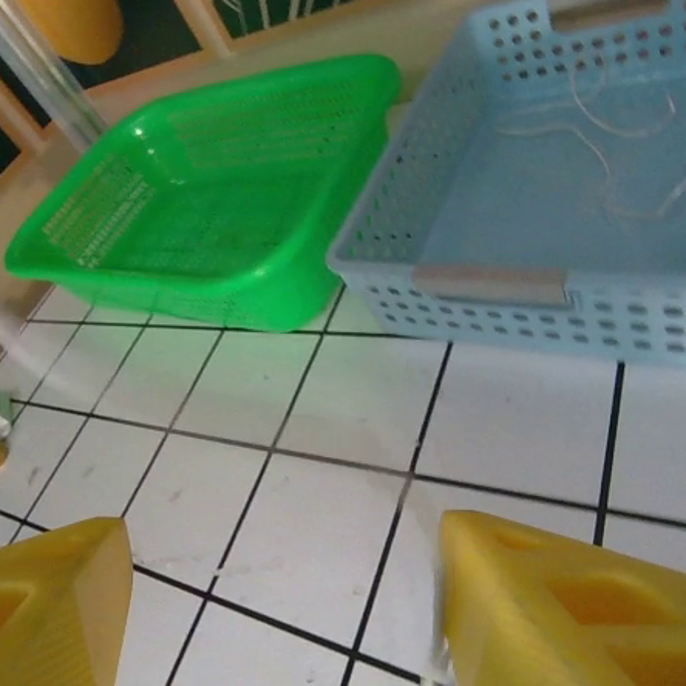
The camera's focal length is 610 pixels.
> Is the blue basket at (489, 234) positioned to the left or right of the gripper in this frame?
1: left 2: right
2: right
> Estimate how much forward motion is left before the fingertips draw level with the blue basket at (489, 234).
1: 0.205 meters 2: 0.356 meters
2: 0.356 meters
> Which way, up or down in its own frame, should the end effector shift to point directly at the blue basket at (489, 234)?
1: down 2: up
1: down
